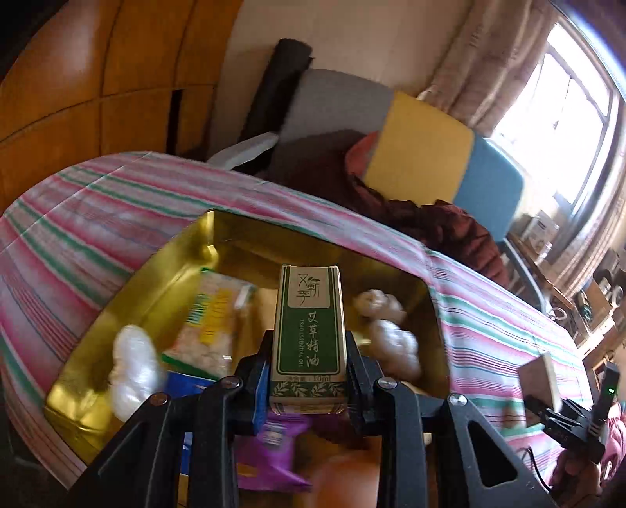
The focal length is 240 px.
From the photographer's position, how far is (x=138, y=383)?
0.117 m

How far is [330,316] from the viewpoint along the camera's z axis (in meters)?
0.106

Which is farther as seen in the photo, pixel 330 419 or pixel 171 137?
pixel 171 137

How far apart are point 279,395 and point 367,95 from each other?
1010 millimetres

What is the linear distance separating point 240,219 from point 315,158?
634 mm

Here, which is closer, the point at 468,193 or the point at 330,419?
the point at 330,419

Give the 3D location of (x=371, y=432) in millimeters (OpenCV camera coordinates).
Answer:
(21, 51, 62)

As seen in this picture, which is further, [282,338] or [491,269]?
[491,269]

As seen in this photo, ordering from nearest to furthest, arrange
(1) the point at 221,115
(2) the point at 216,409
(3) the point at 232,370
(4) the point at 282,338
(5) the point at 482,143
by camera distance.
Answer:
1. (2) the point at 216,409
2. (4) the point at 282,338
3. (3) the point at 232,370
4. (5) the point at 482,143
5. (1) the point at 221,115

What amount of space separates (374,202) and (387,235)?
10.05 inches

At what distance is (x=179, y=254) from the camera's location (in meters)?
0.224

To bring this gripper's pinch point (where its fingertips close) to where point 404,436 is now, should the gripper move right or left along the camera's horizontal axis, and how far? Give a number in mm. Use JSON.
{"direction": "right", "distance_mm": 26}

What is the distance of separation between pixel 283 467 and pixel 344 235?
1.072 feet

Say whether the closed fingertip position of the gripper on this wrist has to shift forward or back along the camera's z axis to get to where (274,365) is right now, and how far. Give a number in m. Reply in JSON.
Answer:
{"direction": "back", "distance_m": 0.040}

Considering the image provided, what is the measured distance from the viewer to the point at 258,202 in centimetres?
38.2

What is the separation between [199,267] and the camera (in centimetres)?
25.3

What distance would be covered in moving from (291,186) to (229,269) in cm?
56.2

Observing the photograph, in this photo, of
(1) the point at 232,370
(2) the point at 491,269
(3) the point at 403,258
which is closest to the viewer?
(1) the point at 232,370

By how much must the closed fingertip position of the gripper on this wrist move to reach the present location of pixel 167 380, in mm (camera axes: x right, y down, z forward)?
(-96, 39, 2)

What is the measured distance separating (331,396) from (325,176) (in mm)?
704

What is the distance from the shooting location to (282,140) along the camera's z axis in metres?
0.858

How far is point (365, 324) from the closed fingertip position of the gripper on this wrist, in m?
0.142

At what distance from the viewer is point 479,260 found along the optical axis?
571 mm

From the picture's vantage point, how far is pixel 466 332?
0.951 feet

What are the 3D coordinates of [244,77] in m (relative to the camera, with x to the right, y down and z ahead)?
(-0.324, -1.011, 0.907)

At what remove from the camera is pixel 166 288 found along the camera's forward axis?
0.712ft

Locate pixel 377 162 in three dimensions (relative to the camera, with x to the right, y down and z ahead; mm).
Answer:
(272, -426, 831)
